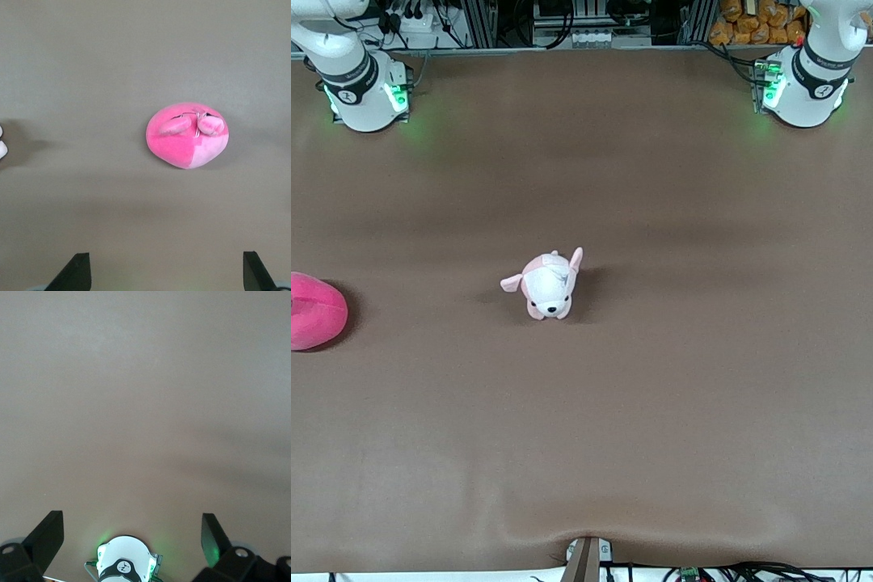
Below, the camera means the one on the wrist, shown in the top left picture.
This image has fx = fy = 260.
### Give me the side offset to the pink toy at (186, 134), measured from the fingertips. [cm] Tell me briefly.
Probably 1.9 cm right.

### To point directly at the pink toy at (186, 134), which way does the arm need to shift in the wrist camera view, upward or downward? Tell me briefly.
Up, as the camera sees it.

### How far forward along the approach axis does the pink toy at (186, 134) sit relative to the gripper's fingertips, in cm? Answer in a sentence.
I'd say 37.4 cm.

